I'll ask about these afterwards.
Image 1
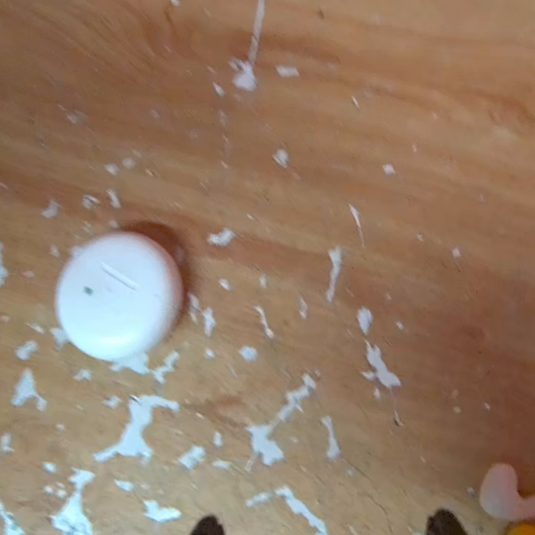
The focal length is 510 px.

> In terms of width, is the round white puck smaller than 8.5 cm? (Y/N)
Y
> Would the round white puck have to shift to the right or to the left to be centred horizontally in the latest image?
Right
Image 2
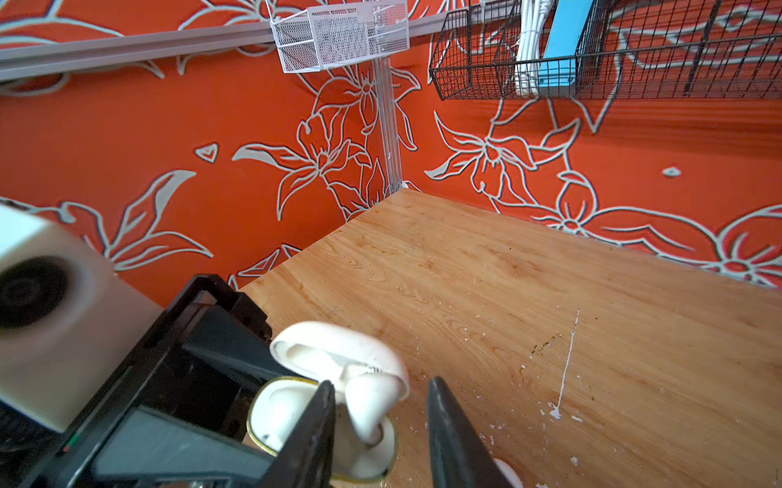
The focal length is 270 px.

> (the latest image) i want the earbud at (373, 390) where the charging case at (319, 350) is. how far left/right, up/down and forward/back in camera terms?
Left by 2.0 cm, up by 0.7 cm and forward by 1.2 cm
